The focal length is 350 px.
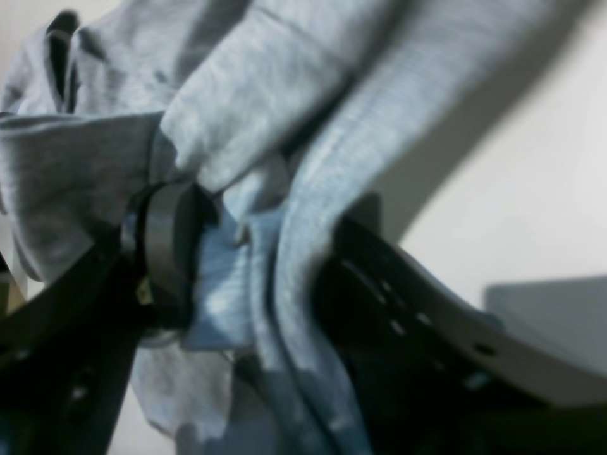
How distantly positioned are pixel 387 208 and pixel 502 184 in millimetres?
27

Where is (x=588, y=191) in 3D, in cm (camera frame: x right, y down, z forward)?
(5.8, -0.7, 7.8)

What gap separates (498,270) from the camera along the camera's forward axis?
0.088m

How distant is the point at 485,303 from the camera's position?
8.9cm

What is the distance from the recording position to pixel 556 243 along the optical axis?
0.266 ft

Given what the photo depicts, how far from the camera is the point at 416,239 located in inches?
3.85

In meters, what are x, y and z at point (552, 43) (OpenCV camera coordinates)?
(0.053, -0.040, 0.081)

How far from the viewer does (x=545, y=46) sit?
0.082 m

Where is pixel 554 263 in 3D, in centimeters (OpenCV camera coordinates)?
(5.4, 0.8, 8.1)

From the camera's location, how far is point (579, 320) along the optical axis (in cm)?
7.9

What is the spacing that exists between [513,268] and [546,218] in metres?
0.013

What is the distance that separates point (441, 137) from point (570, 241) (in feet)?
0.115

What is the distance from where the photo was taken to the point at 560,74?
8.0cm

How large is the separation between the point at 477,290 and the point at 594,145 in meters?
0.039

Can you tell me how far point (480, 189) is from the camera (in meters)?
0.090

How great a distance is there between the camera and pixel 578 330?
79 mm

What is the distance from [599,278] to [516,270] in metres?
0.014
